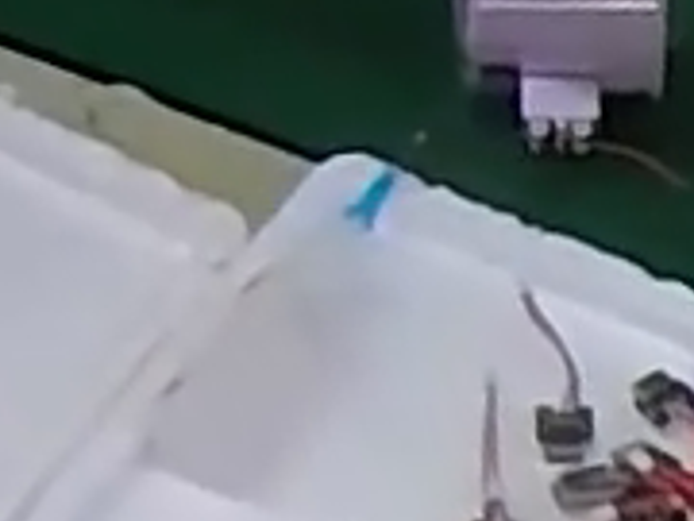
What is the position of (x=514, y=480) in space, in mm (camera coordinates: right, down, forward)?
(36, 47, 474)

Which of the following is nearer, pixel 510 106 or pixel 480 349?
pixel 480 349

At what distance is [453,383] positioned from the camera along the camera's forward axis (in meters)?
0.486

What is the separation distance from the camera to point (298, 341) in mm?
489

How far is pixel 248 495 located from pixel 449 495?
0.044m

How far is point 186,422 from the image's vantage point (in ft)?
1.584

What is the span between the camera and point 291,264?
1.634 feet

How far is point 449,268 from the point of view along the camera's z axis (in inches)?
20.14

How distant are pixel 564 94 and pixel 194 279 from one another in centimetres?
11.5

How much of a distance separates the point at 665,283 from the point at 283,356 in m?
0.089

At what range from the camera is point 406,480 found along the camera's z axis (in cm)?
47.1

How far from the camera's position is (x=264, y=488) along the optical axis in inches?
18.79

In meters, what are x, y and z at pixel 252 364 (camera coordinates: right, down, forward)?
(-0.021, 0.023, 0.488)

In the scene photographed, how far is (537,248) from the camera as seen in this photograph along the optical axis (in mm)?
509

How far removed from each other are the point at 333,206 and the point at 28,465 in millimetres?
94

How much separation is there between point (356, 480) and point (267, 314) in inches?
1.78

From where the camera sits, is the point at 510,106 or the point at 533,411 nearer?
the point at 533,411

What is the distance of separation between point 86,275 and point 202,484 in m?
0.068

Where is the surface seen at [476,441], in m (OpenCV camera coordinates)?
(0.028, 0.039, 0.479)

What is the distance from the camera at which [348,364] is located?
489mm
